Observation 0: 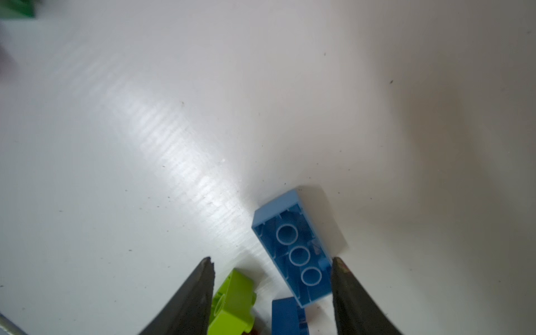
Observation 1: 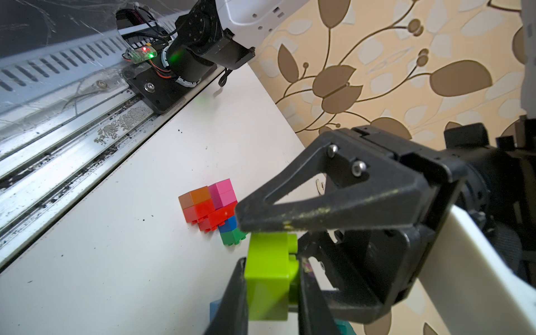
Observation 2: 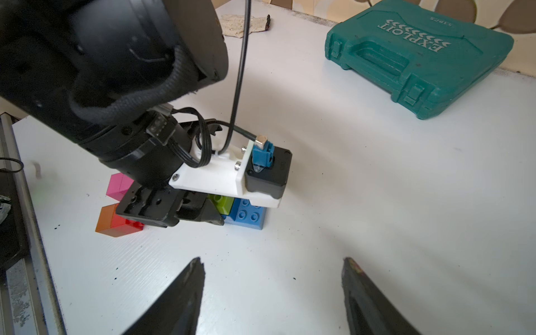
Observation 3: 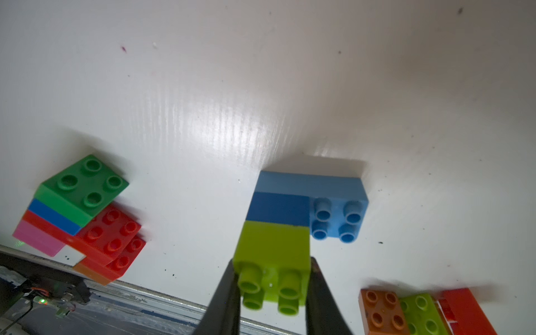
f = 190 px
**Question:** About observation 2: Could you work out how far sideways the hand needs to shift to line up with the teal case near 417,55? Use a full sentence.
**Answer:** Relative to the jaws, the side-to-side position of the teal case near 417,55 is 23.0 centimeters to the right.

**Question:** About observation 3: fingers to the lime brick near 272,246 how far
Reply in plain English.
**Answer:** Distance from the fingertips to the lime brick near 272,246: 2.4 centimeters.

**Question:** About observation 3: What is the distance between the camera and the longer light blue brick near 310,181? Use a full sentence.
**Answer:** In camera coordinates, the longer light blue brick near 310,181 has a depth of 11.3 centimeters.

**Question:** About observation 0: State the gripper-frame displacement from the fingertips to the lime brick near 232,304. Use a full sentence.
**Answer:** The hand-frame displacement from the fingertips to the lime brick near 232,304 is 2.6 centimeters to the left, 4.0 centimeters down and 0.8 centimeters forward.

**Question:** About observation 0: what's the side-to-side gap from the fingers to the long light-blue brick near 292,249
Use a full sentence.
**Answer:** The arm's lateral step to align the jaws with the long light-blue brick near 292,249 is 1.2 centimeters to the right.

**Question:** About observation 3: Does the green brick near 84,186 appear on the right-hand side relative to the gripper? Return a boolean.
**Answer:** false

